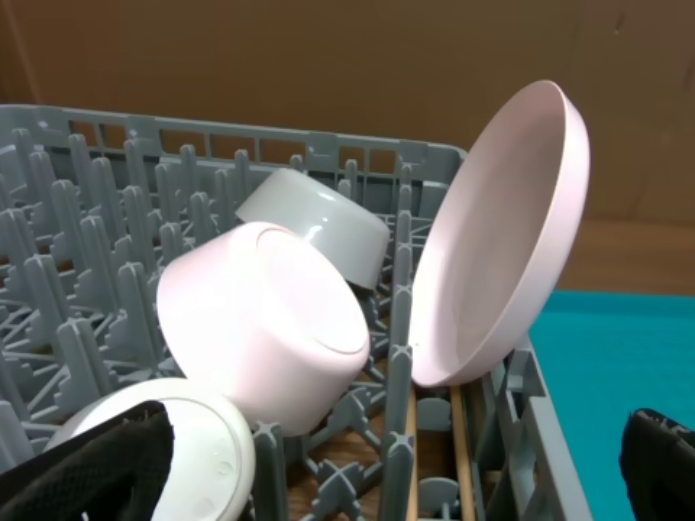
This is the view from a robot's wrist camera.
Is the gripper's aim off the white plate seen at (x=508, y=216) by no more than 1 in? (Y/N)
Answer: N
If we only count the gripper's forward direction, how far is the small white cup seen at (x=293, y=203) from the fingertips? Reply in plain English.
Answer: In the pointing direction, the distance still to close between the jaws and the small white cup seen at (x=293, y=203) is 22 cm.
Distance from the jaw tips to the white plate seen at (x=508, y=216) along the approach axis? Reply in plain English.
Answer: The gripper's remaining advance to be level with the white plate seen at (x=508, y=216) is 21 cm.
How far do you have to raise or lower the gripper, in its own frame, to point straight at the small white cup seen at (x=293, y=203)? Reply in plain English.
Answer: The up/down offset of the small white cup seen at (x=293, y=203) from the tool axis, in the end effector's frame, is 3 cm down.
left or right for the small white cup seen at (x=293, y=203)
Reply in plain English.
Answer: In the photo, the small white cup seen at (x=293, y=203) is found to the left of the gripper.
